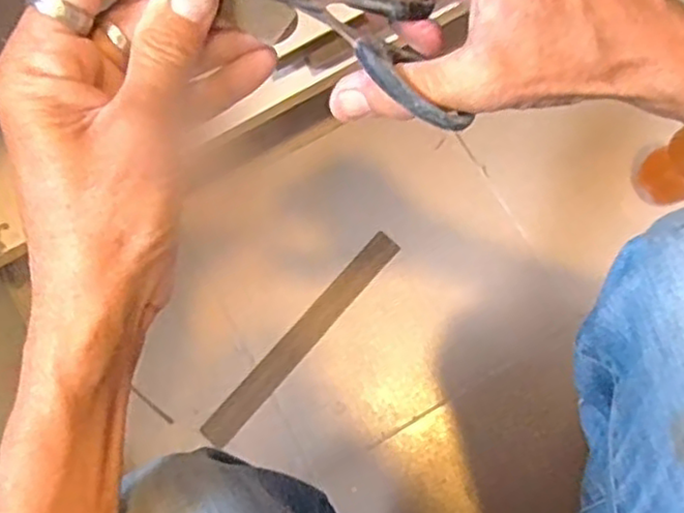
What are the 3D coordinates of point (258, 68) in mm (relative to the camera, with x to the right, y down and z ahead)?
(-32, -71, 262)

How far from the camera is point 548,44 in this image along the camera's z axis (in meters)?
0.250

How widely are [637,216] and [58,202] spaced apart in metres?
0.619

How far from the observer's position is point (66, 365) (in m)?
0.223

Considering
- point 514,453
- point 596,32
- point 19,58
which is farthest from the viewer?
point 514,453

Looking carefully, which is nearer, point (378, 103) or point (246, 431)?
point (378, 103)

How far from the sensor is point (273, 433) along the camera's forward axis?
2.162 ft

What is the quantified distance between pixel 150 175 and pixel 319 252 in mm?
472

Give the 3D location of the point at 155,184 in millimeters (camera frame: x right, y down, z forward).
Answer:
(-61, -24, 226)

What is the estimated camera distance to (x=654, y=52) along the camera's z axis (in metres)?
0.255

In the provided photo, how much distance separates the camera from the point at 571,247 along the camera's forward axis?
700 millimetres

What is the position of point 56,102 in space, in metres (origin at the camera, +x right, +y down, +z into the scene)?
(-0.092, -0.049, 0.221)

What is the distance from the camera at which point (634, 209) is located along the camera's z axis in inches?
27.60

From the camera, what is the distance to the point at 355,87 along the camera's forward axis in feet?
0.859

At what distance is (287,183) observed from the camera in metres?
0.686

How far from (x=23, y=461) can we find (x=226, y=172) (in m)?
0.475

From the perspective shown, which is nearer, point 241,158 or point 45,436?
point 45,436

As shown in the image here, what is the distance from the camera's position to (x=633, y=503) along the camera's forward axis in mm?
341

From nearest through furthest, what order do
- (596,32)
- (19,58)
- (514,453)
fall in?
(19,58) < (596,32) < (514,453)

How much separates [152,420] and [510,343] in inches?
13.92

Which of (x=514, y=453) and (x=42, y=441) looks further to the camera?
(x=514, y=453)

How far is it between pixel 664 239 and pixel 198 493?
22.8 centimetres

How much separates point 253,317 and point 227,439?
4.68 inches
